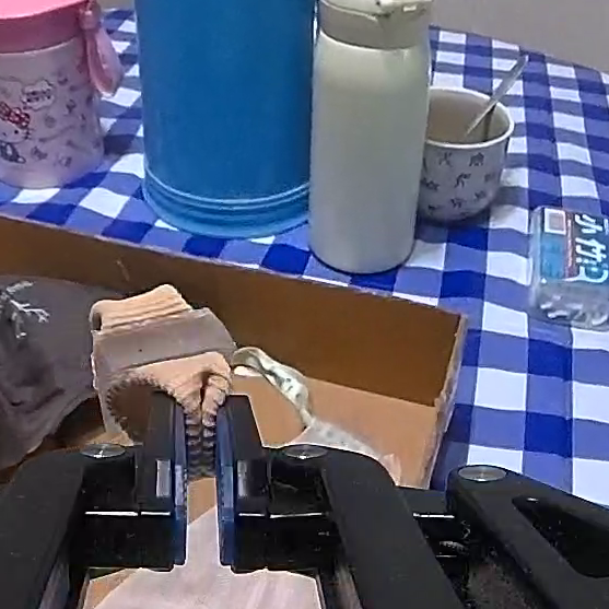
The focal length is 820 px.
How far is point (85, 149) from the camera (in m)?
0.594
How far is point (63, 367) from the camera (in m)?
0.384
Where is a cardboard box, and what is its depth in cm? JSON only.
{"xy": [375, 324], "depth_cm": 38.2}
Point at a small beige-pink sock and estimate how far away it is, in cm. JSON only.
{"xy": [160, 341], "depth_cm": 15.6}
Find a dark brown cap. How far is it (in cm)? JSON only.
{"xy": [4, 346], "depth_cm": 41.0}
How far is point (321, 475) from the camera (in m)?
0.094
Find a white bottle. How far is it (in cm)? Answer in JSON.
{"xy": [367, 108], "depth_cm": 43.7}
